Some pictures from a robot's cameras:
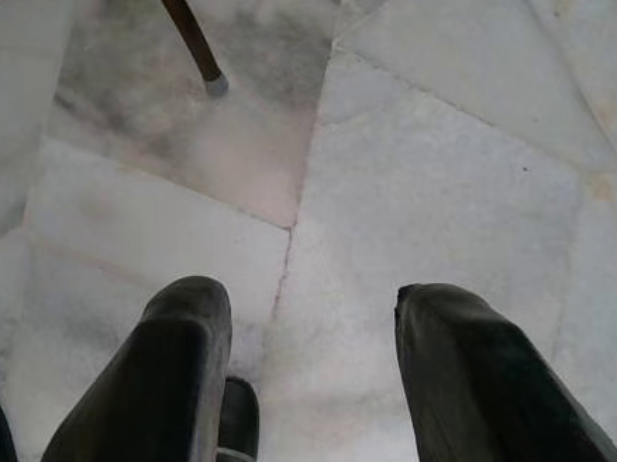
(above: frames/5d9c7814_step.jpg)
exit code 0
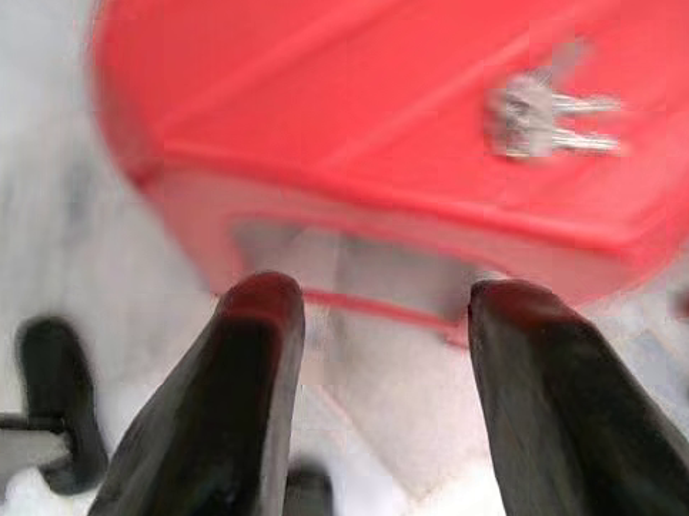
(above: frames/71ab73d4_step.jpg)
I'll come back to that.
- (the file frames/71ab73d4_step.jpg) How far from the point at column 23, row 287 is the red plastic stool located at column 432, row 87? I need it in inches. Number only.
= 23.5
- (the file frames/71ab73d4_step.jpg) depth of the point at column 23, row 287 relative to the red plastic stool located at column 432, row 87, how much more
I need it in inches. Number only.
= 16.9
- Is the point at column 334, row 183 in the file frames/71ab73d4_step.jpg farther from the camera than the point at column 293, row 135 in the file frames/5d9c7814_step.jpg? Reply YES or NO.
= NO
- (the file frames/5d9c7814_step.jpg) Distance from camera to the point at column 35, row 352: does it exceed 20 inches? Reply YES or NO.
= YES
